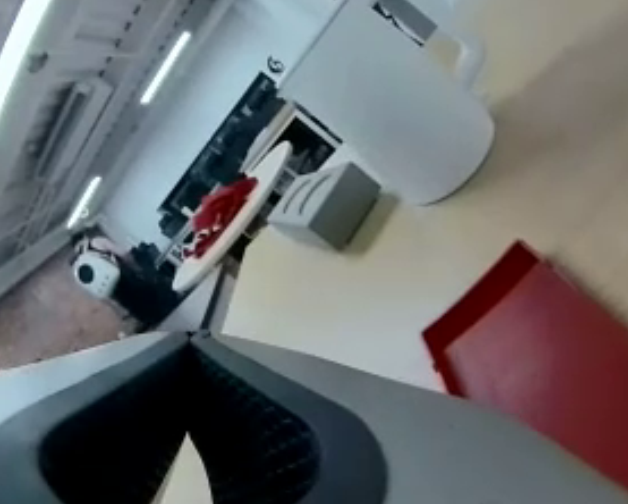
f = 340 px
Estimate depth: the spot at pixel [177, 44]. About 4.02 m
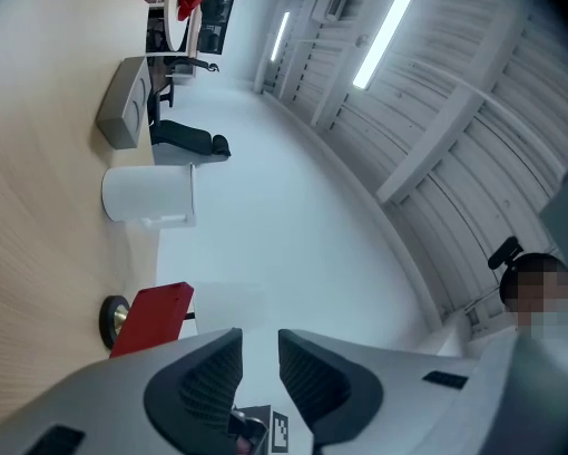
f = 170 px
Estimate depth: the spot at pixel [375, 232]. About 1.67 m
